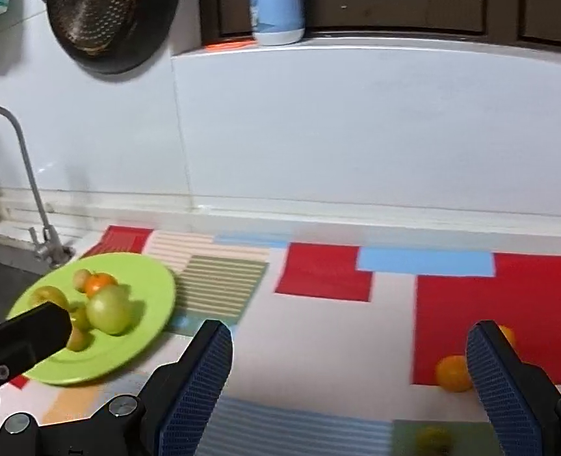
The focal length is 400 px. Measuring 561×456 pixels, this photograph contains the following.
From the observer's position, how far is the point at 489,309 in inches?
14.32

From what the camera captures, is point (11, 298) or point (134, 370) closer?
point (134, 370)

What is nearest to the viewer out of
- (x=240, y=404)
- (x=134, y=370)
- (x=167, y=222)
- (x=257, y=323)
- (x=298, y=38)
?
(x=240, y=404)

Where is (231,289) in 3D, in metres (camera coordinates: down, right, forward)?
(0.070, -0.056, 0.450)

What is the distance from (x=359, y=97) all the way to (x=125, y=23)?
0.290 meters

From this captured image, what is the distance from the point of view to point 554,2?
0.335m

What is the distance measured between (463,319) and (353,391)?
0.456ft

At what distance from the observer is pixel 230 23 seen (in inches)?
18.85

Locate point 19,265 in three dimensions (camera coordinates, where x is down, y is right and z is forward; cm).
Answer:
(6.5, -44.8, 57.4)

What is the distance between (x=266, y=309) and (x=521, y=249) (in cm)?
30.6

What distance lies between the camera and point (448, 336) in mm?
347

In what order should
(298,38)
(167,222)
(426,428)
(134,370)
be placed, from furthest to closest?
(167,222) → (298,38) → (134,370) → (426,428)

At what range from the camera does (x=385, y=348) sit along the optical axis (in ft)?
1.142

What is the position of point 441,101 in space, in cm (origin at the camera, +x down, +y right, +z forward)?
(-13.5, 16.9, 38.7)

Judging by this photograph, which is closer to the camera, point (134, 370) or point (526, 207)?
point (134, 370)

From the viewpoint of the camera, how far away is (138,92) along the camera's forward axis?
1.608ft

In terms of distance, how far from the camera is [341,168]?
46.1 centimetres

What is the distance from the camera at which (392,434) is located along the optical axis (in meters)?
0.267

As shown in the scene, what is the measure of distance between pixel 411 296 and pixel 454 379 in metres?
0.132

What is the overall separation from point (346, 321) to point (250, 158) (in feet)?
0.752

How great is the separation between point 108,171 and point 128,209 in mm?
67

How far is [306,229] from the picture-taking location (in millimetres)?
494

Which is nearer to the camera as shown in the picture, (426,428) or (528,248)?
(426,428)
